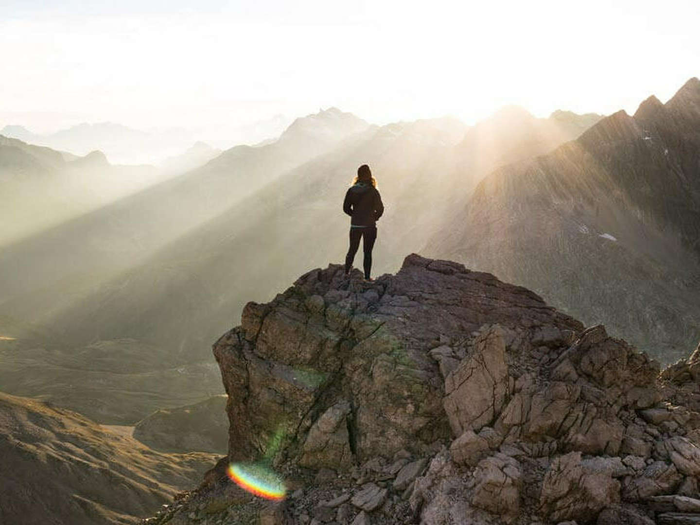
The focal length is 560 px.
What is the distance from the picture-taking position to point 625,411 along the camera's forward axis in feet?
34.8

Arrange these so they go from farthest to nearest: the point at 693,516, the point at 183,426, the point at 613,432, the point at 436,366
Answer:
the point at 183,426 > the point at 436,366 > the point at 613,432 > the point at 693,516

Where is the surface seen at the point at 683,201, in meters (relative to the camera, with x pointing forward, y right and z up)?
(66.00, 39.56, 7.30)

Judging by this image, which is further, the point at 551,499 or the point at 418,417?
the point at 418,417

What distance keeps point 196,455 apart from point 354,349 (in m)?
47.2

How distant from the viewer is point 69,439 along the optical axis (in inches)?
1928

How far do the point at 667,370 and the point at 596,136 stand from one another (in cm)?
6712

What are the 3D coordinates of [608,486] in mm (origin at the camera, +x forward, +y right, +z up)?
(8742, 4071, -3520)

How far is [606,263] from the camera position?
5944 centimetres

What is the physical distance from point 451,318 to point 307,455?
4605 millimetres

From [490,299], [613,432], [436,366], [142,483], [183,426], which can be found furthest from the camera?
[183,426]

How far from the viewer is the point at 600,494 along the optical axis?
28.5 ft

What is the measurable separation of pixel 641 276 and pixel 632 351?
52.6 meters

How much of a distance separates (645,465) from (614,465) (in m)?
0.57

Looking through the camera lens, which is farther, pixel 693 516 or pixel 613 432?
pixel 613 432

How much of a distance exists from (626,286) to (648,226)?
41.9 ft

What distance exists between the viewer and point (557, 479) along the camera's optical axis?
887 centimetres

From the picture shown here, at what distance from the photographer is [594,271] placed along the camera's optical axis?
58688 millimetres

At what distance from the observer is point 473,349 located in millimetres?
11523

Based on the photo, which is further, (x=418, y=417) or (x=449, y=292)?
(x=449, y=292)

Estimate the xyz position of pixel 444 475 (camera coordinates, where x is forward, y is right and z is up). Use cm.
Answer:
(976, 165, -373)

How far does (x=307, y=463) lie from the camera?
1166cm

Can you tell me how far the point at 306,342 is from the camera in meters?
13.1
